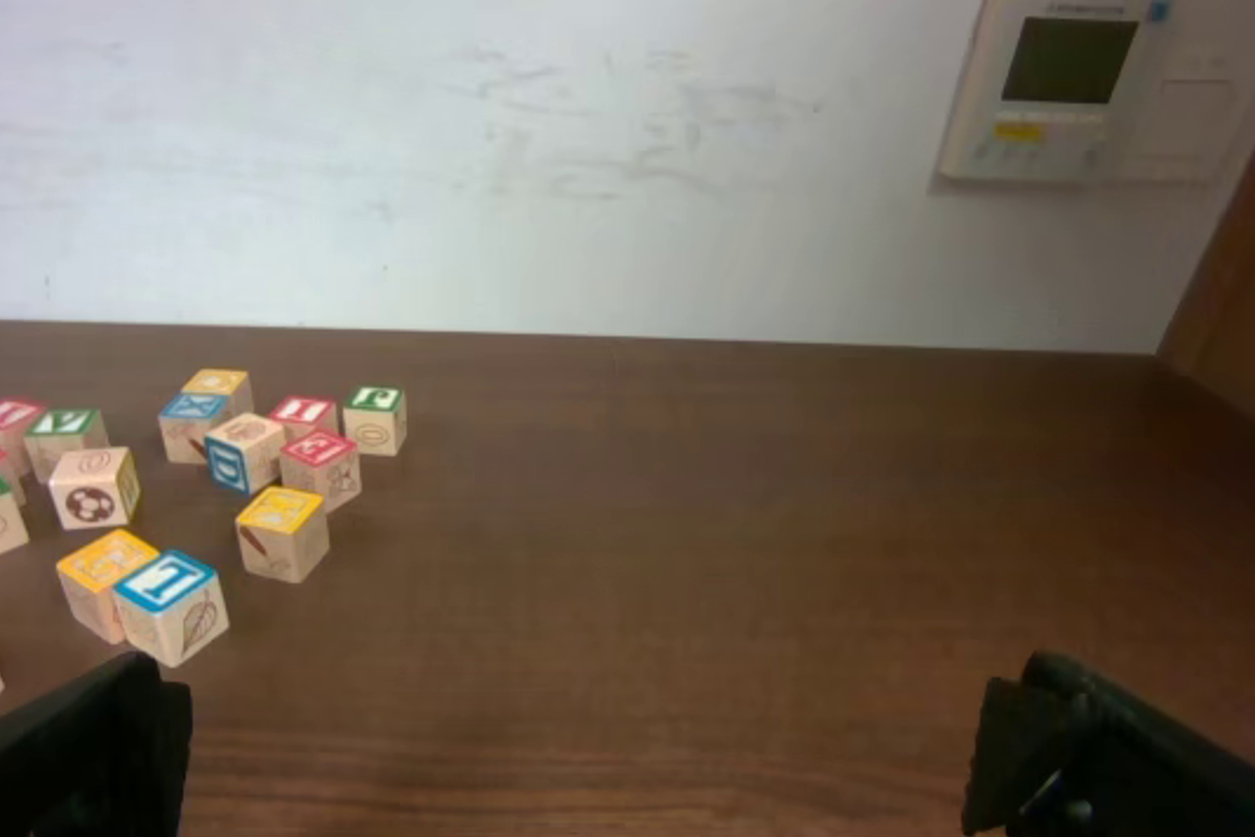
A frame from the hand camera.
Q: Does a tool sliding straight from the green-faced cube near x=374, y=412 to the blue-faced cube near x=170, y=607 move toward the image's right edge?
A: no
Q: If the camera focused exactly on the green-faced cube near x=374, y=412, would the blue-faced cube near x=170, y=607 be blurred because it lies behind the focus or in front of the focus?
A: in front of the focus
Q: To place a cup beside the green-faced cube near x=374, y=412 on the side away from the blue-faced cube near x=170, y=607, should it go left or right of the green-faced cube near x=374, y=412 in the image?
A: right
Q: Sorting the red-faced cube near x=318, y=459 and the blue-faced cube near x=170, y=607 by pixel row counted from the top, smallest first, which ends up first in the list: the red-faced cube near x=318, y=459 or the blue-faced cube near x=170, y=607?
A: the red-faced cube
